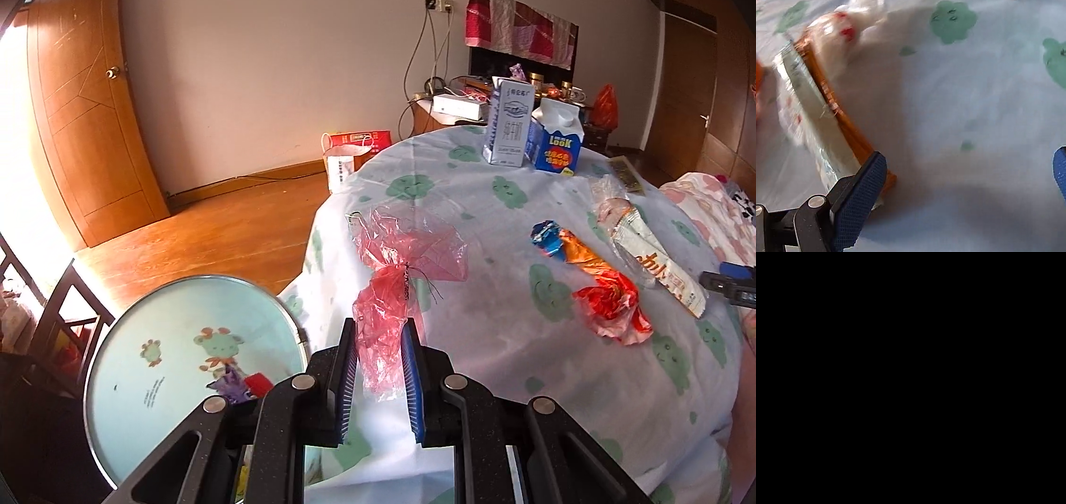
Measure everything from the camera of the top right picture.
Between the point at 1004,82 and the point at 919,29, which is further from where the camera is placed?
the point at 919,29

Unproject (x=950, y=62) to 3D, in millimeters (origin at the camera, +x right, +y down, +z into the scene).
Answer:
(31, -51, 186)

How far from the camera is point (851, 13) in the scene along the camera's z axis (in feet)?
0.632

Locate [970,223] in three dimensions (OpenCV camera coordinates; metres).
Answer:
(0.029, 0.053, 0.118)

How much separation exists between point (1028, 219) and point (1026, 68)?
114mm

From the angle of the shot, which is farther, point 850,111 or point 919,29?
point 919,29

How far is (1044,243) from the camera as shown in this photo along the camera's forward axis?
0.331ft

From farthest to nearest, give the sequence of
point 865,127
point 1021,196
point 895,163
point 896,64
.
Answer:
point 896,64 → point 865,127 → point 895,163 → point 1021,196

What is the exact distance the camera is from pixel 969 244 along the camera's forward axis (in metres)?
0.112

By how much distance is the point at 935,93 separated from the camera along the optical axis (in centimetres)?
17.2

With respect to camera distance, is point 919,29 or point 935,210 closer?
point 935,210

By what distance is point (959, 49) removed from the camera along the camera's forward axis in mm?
191

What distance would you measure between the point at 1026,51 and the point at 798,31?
0.259m

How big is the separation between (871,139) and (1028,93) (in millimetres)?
114

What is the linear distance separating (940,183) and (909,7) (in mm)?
192

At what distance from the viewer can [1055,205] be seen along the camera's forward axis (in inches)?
4.30

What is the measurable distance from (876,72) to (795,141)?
0.088 metres

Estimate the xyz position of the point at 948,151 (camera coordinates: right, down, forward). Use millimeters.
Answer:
(22, 16, 146)

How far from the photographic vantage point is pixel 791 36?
25.7 centimetres

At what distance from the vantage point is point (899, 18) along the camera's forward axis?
0.232 m

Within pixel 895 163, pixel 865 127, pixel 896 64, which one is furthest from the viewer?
pixel 896 64

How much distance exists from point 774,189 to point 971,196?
5.50 inches

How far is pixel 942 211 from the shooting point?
12.6cm
